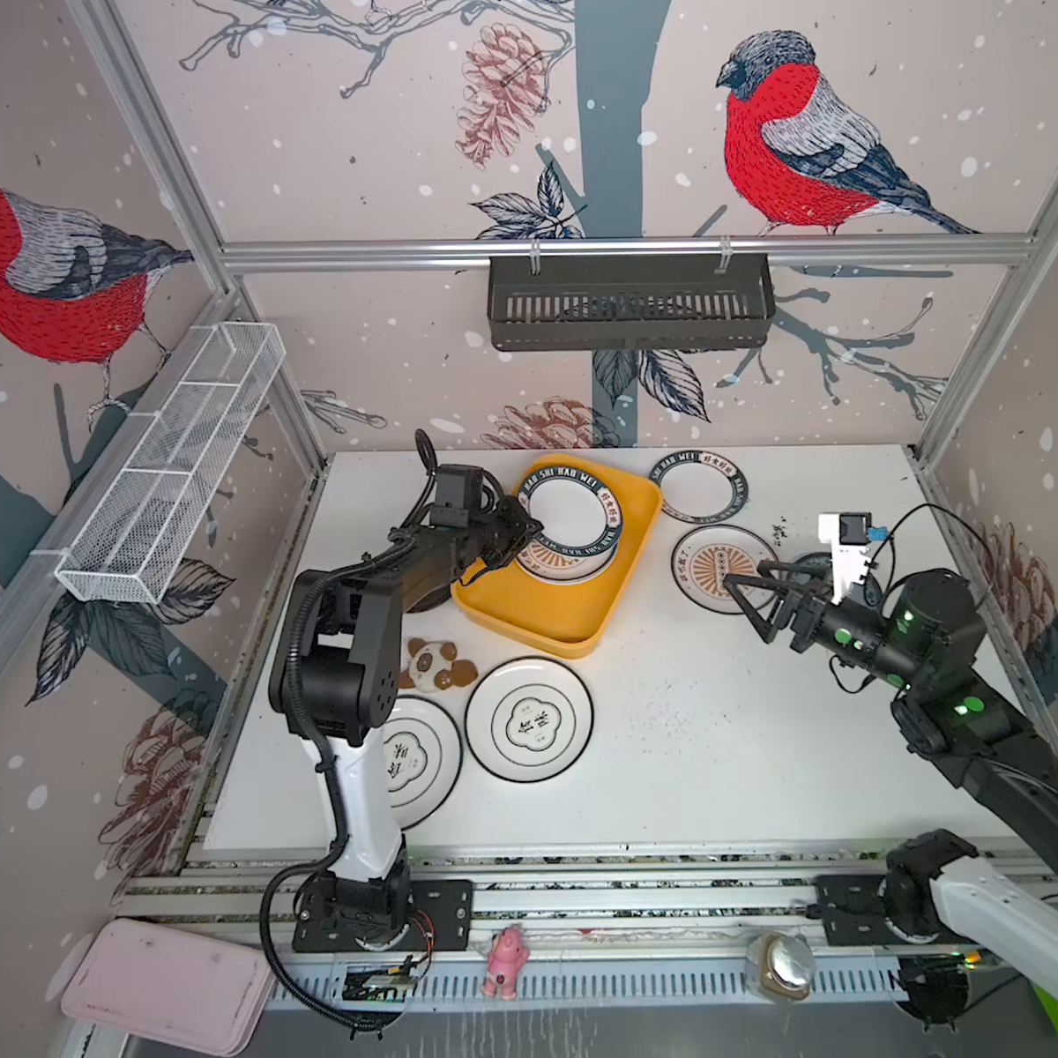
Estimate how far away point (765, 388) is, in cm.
116.9
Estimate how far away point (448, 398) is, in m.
1.175
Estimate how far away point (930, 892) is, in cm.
63.5
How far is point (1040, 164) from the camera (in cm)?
86.1
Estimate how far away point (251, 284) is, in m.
0.995
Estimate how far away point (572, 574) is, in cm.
102.2
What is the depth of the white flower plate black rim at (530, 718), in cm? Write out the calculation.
Actual span ≈ 17.2 cm
Opposite edges: (484, 764), (575, 673)
Span in pixels = sqrt((575 - 484)^2 + (764 - 673)^2) = 129 px
Focal length ≈ 640 px
Distance = focal length * actual span / span in pixels = 640 * 17.2 / 129 = 85.3 cm
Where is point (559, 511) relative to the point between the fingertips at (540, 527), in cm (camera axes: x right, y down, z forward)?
2.5, -2.5, 9.2
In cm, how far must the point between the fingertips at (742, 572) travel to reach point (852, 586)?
11.5
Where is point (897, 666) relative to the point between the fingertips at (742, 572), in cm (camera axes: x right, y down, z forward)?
12.1, 7.9, -10.7
